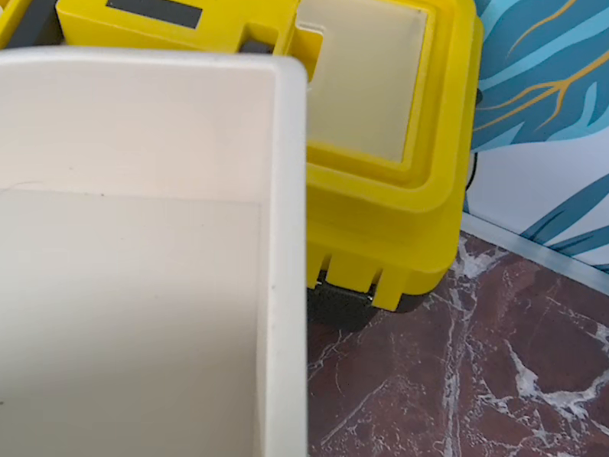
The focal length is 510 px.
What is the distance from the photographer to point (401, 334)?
406 mm

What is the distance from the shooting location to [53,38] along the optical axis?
275 mm

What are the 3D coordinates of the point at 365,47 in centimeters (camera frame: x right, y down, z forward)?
(3.1, -8.7, 28.5)

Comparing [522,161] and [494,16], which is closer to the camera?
[494,16]

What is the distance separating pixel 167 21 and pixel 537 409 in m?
0.36

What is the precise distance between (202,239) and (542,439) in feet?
1.11

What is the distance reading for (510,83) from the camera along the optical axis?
1.223ft

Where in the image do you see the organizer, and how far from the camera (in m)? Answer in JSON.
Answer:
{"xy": [30, 112], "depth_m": 0.145}

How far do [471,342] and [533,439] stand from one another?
0.08 m

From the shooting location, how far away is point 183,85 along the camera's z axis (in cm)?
13.8

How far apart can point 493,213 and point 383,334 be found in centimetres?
15.5

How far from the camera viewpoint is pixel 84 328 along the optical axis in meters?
0.15

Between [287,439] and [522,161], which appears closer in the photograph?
[287,439]

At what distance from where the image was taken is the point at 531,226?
1.539 feet

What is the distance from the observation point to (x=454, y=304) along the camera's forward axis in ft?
1.39

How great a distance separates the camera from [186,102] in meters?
0.14

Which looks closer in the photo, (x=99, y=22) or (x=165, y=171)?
(x=165, y=171)

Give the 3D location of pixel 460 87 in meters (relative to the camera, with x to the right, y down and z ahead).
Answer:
(0.078, -0.065, 0.277)
